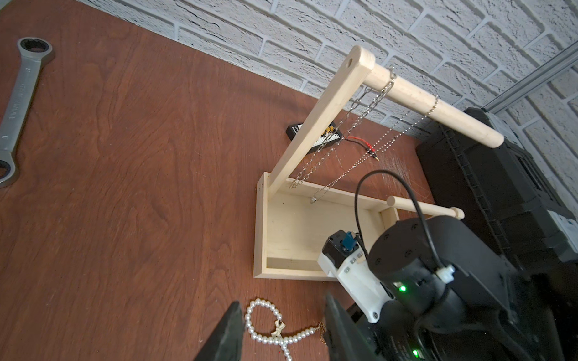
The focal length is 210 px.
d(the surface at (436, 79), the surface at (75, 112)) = 81.7 centimeters
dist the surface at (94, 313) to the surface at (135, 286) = 3.9 centimeters
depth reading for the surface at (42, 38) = 33.5 centimeters
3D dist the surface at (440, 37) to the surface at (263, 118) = 47.3 centimeters
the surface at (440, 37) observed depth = 52.8 centimeters
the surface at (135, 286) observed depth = 23.9 centimeters
